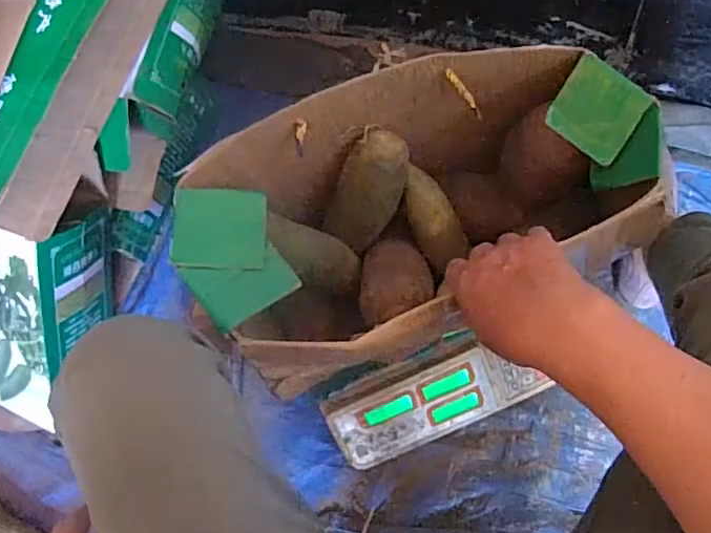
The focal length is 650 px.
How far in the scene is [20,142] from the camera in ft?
1.717

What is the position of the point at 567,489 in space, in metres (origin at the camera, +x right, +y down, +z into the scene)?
(0.257, 0.254, 0.707)

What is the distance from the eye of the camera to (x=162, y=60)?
26.10 inches

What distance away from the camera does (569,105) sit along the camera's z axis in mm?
480

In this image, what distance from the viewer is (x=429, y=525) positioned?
0.714 m

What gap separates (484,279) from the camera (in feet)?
1.293

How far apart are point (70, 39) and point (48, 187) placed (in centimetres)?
15.8

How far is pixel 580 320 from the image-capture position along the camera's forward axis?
1.122ft

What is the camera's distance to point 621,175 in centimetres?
48.5

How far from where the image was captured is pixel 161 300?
824mm

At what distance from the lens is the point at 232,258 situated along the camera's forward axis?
1.561ft

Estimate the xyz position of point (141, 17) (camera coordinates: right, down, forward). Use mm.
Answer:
(-220, -277, 638)

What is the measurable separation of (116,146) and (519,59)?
42.9cm

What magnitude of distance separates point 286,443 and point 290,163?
1.185 feet

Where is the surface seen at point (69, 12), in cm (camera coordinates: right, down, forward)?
(-26.3, -25.6, 54.8)
